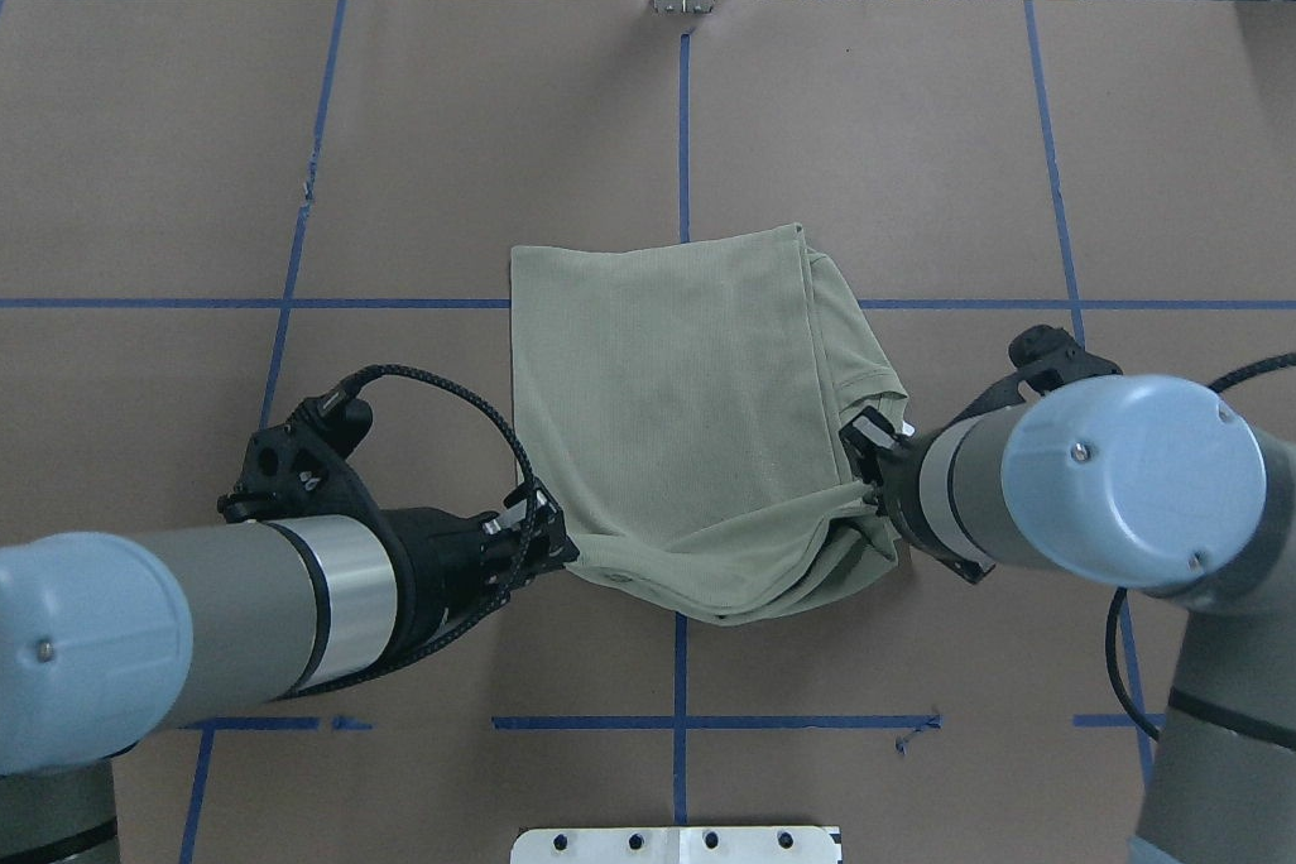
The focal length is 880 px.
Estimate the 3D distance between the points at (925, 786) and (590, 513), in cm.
36.9
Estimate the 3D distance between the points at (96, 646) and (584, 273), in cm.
64.5
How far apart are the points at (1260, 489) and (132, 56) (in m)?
1.167
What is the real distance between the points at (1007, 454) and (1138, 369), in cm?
61.7
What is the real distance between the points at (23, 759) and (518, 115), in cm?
83.0
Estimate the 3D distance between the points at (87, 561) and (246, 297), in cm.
67.7
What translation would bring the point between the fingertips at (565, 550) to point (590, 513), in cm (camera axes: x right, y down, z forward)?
-1.2, 0.1, 21.9
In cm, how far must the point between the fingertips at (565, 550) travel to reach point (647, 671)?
23.4
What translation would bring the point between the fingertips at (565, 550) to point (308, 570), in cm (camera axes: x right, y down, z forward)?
-6.8, -2.7, -22.5
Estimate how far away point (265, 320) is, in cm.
89.0
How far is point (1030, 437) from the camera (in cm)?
33.6
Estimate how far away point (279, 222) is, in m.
0.929
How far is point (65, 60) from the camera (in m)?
0.999
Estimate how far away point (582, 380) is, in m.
0.859
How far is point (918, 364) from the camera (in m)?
0.880
